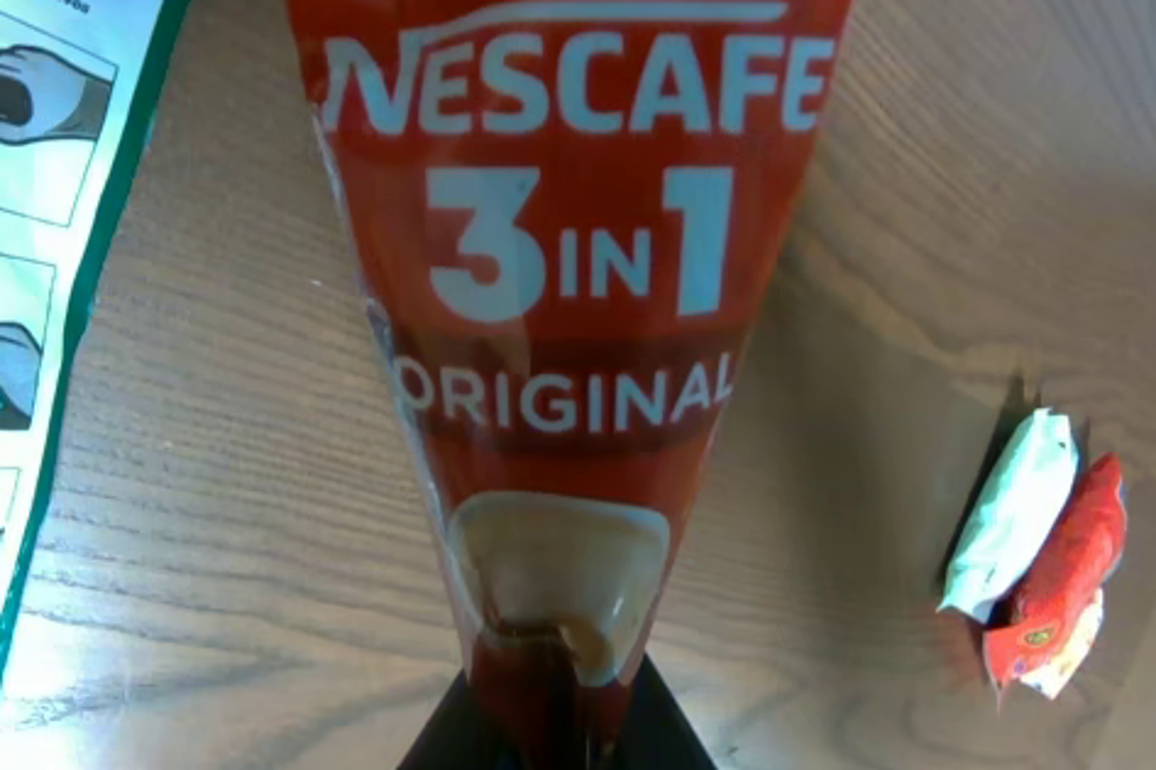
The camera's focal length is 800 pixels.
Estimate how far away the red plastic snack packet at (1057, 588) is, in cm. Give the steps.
Physical span ~ 15.6 cm
Edge pixels: (996, 686), (1121, 487)
Apparent span = sqrt((1121 - 996)**2 + (686 - 487)**2) = 235 px
Distance from the camera = focal length * physical span / apparent span = 800 * 15.6 / 235 = 53.1 cm
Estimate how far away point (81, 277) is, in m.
0.19
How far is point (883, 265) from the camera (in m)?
0.37
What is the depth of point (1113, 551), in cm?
52.6
